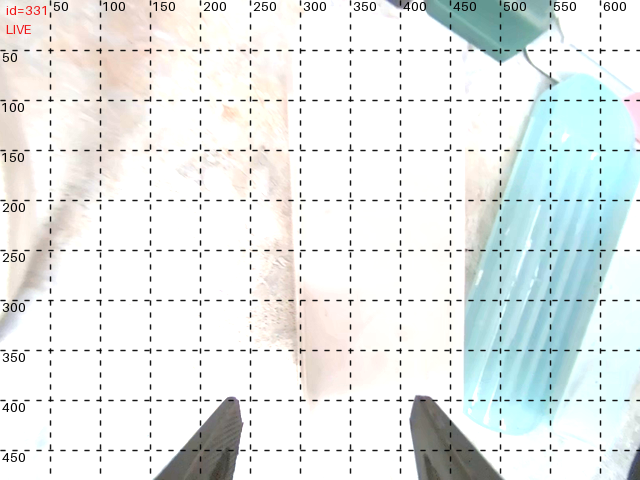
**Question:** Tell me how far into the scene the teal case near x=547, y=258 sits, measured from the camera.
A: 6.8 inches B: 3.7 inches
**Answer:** A

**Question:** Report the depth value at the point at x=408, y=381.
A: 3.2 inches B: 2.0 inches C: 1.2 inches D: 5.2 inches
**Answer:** D

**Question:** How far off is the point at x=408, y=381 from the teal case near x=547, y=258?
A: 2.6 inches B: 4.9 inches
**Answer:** B

